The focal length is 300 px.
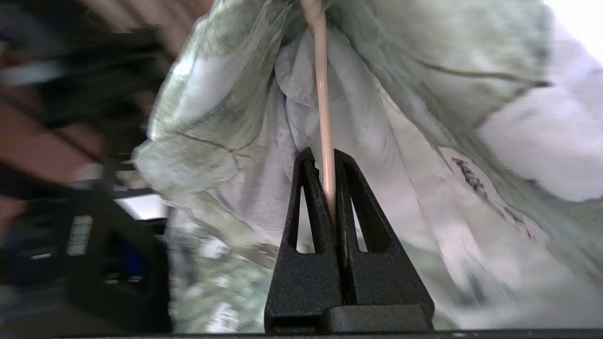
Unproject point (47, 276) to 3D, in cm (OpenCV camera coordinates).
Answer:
(-22.3, 9.4, 26.2)

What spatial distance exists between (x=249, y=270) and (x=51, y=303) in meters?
0.190

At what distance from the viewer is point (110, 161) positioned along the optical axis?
628 mm

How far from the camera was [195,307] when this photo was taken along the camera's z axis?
37.6 cm

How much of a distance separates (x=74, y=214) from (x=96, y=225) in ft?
0.109

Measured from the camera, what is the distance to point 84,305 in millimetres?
289

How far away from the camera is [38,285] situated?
0.258m

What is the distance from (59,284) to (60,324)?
0.048m

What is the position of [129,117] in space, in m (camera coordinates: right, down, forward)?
(-0.336, -0.101, 0.588)

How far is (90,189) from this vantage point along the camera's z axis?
334mm

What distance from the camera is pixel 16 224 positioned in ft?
0.910

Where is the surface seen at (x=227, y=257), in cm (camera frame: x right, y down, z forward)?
(-9.7, 11.5, 39.4)

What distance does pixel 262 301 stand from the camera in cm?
34.0

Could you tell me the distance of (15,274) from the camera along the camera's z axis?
25.2 centimetres

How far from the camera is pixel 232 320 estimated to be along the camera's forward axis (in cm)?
34.4
